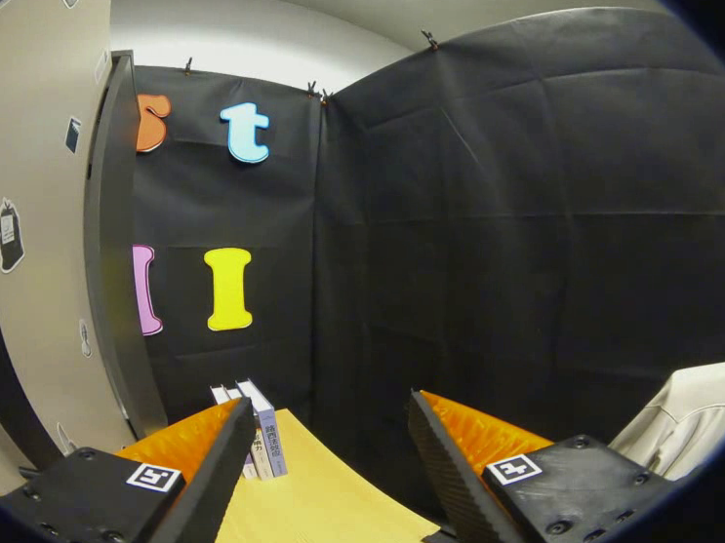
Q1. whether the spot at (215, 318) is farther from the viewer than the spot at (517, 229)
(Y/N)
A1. Y

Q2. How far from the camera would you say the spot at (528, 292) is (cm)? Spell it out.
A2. forty-nine centimetres

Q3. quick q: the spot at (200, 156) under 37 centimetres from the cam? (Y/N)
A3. N

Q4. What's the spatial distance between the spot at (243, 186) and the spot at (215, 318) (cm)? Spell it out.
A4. forty-four centimetres

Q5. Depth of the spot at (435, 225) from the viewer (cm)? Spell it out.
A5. sixty-four centimetres

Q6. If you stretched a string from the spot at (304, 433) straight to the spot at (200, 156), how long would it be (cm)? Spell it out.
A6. eighty-four centimetres

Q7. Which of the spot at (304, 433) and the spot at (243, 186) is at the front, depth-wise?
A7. the spot at (304, 433)

